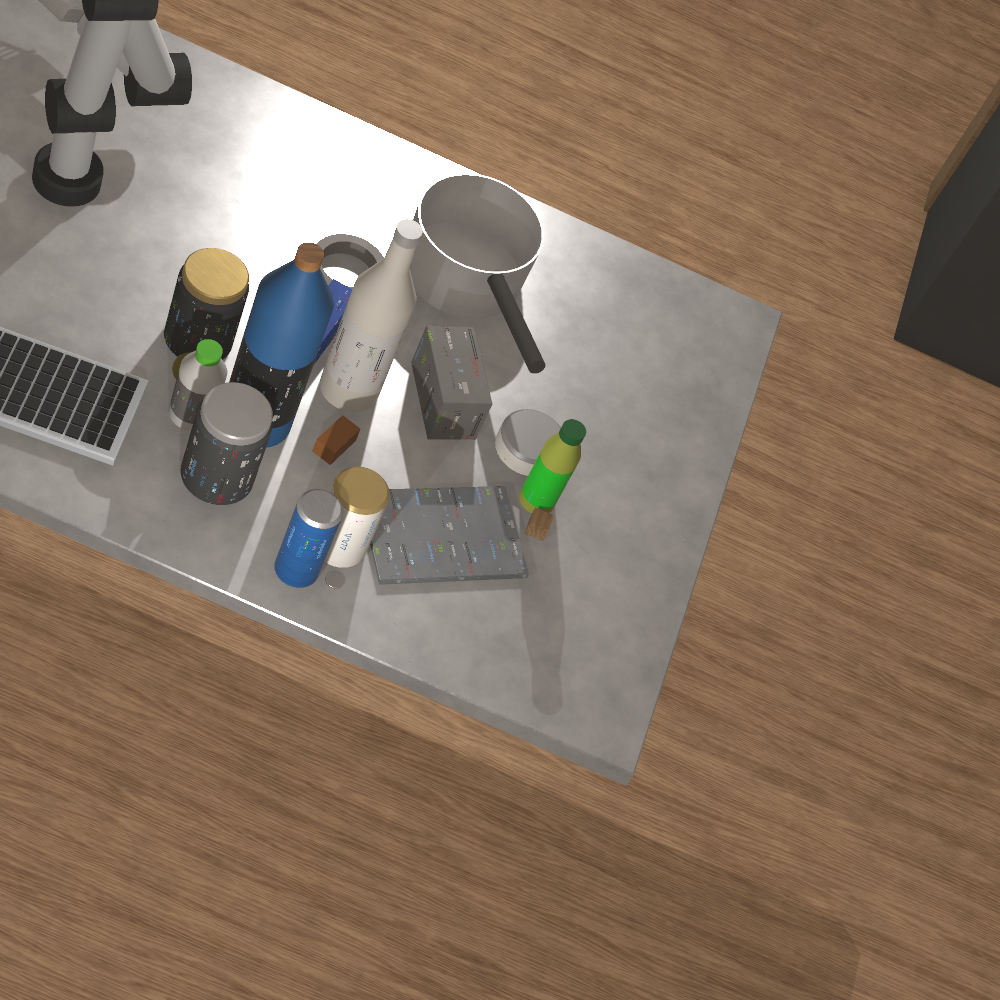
How far back from the lens is the bottle at (372,326)? (in m) -> 2.48
Guess how far the box at (451,383) is from the lens. (in m) -> 2.58
I want to know how far the block at (336,440) is from the bottle at (372,326). (in m) -> 0.16
Let me know the depth of the block at (336,440). (in m) -> 2.55
Range to the surface at (57,81)? (in m) -> 2.55
